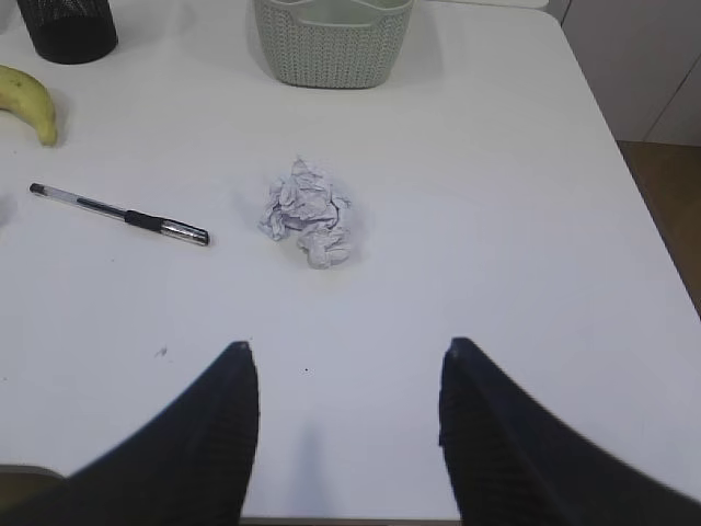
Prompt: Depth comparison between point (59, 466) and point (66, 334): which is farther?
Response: Point (66, 334).

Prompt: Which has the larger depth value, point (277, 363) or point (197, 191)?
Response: Point (197, 191).

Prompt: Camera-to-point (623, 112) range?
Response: Around 154.5 cm.

